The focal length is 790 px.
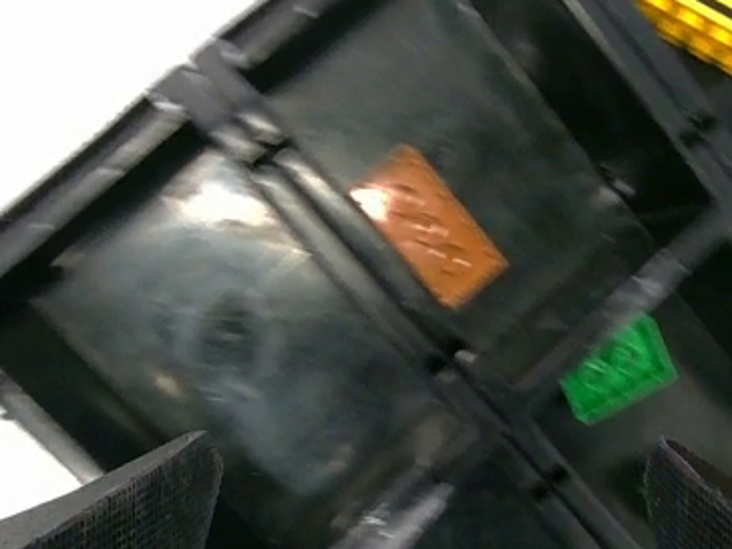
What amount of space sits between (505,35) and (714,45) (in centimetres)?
9.2

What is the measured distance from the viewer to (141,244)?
0.34 meters

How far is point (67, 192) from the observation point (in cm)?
30.1

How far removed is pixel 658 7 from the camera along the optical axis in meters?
0.33

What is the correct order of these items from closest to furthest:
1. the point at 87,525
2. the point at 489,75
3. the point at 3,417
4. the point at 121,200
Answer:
the point at 87,525
the point at 3,417
the point at 121,200
the point at 489,75

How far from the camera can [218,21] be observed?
345mm

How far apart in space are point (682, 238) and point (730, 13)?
116 mm

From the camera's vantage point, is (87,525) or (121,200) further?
(121,200)

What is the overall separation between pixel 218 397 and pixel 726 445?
0.24m

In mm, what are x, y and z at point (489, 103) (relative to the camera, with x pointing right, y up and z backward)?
(55, 74, -350)

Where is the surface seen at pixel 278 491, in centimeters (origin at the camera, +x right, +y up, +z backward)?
(-3.8, -9.6, -34.5)

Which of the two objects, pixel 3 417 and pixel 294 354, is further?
pixel 294 354

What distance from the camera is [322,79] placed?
34.4 centimetres

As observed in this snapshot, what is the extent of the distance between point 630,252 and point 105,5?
0.24 meters

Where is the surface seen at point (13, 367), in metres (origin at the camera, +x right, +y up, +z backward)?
(-0.118, -0.032, -0.278)

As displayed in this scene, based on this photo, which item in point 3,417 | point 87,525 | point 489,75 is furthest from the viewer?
point 489,75

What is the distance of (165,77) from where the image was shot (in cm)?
30.6

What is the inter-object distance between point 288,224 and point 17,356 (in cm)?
10.9

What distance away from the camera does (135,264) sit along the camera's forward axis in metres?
0.34

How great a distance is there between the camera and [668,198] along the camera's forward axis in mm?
309

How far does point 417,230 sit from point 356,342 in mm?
56

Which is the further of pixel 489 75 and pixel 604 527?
pixel 489 75

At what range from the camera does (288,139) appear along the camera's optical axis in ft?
0.89
